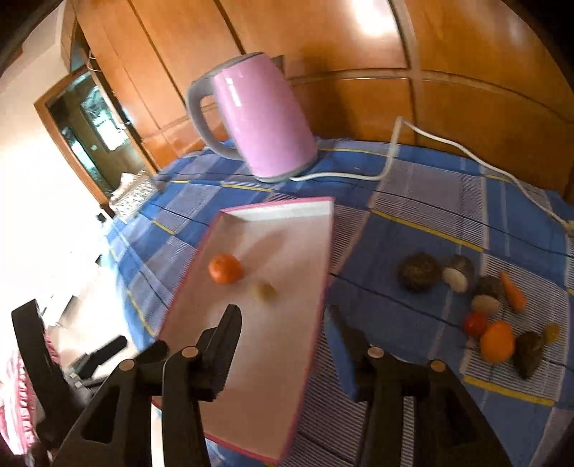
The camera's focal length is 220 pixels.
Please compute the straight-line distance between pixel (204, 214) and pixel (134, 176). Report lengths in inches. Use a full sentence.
The vector from pixel (204, 214) to pixel (134, 176) has a length of 16.1 inches.
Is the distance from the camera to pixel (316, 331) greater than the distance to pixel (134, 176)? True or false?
false
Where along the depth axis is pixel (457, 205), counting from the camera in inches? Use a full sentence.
The z-distance from the camera to pixel (457, 205) is 9.2 inches.
